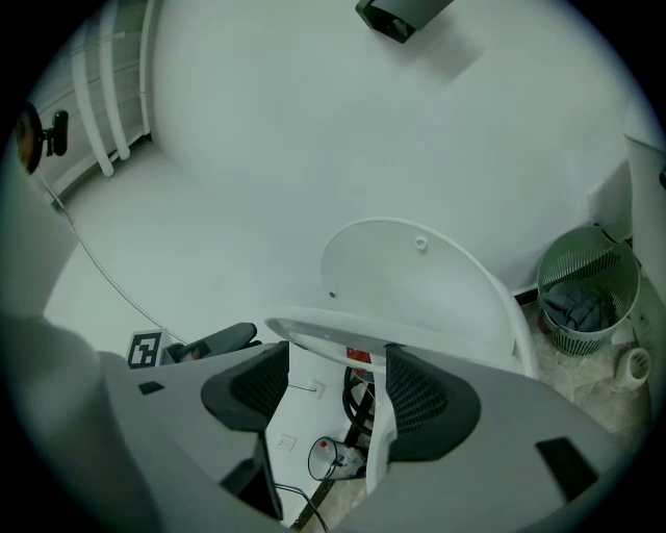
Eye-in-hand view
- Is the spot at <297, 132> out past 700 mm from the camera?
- No
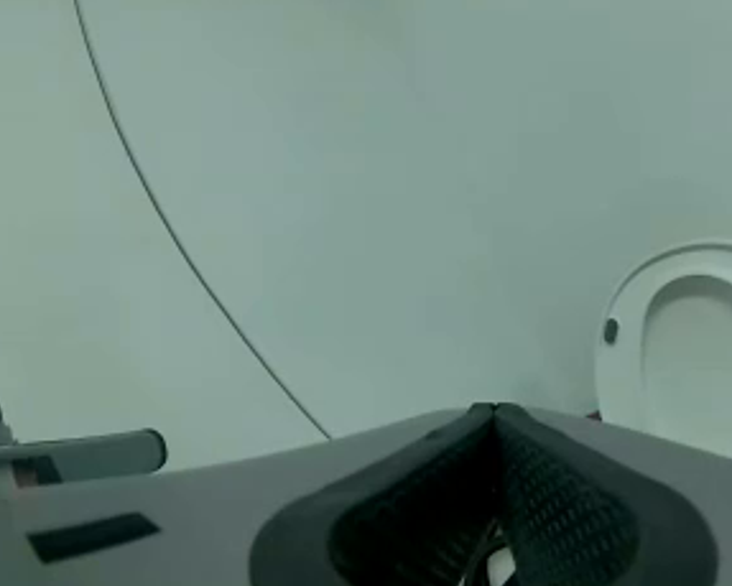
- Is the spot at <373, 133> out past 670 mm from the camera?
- Yes
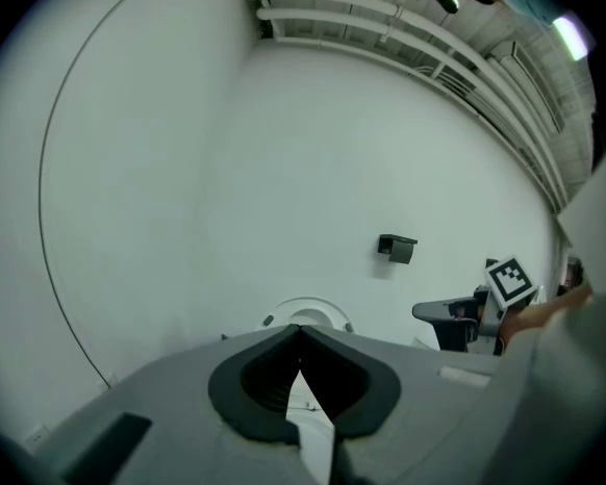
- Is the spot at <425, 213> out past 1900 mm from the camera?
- No
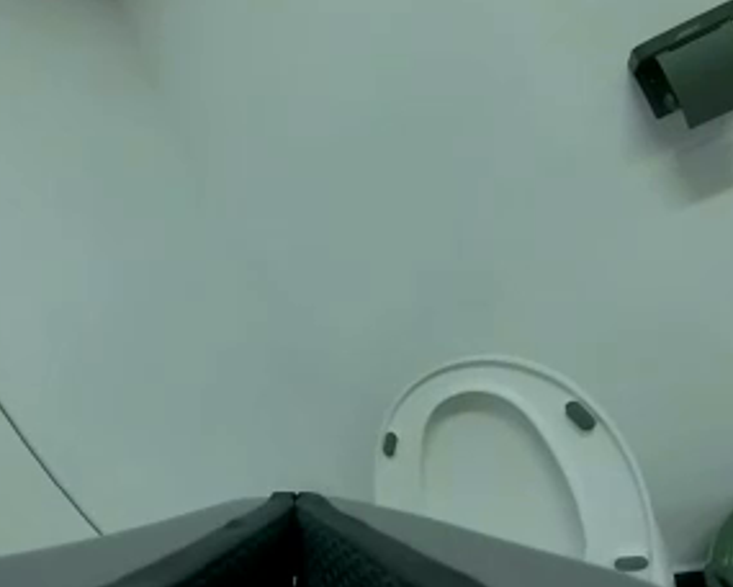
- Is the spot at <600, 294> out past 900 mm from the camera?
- No
